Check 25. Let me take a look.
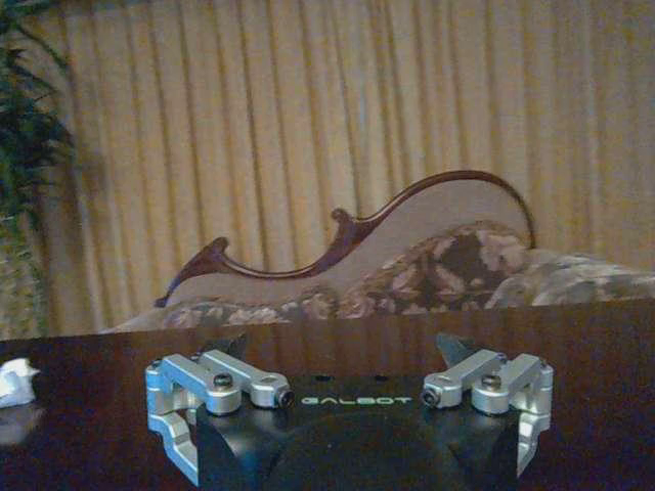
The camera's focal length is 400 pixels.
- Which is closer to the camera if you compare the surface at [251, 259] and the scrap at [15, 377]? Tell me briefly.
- Closer: the scrap at [15, 377]
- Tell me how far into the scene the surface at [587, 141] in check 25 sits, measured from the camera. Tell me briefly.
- About 2.1 meters from the camera.
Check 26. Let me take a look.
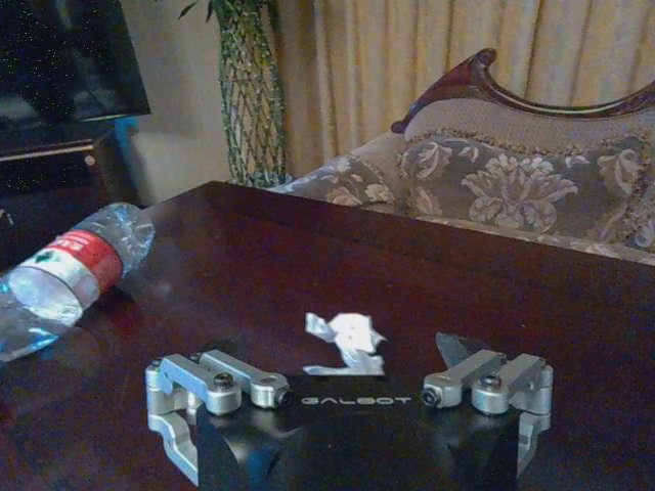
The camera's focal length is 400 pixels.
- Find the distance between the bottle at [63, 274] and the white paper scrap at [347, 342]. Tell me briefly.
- About 0.2 meters.
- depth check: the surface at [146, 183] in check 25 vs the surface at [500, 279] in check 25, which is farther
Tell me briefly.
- The surface at [146, 183] in check 25, I'd say.
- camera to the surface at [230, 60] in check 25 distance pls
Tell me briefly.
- About 2.3 meters.
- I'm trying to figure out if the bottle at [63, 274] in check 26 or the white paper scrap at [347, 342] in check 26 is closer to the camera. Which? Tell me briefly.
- The white paper scrap is the nearer one.
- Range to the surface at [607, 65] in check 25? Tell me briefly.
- 2.1 meters, roughly.
